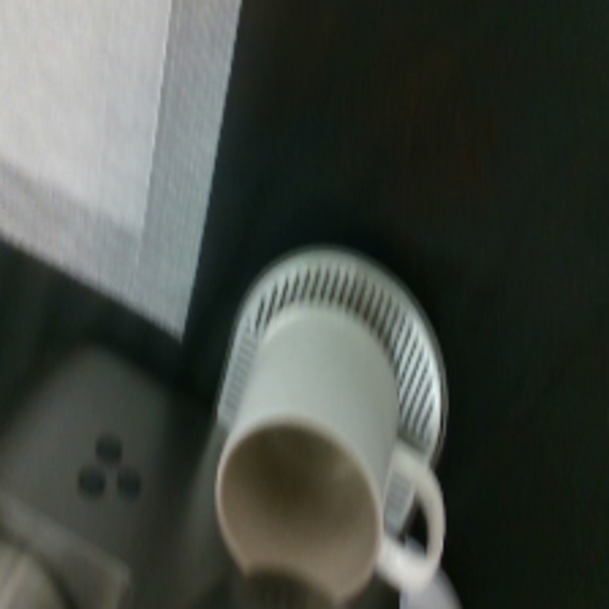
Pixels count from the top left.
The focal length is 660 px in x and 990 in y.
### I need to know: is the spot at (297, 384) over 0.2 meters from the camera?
yes

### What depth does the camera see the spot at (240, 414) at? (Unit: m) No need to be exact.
0.38 meters

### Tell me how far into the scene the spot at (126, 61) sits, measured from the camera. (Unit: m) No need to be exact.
0.43 meters

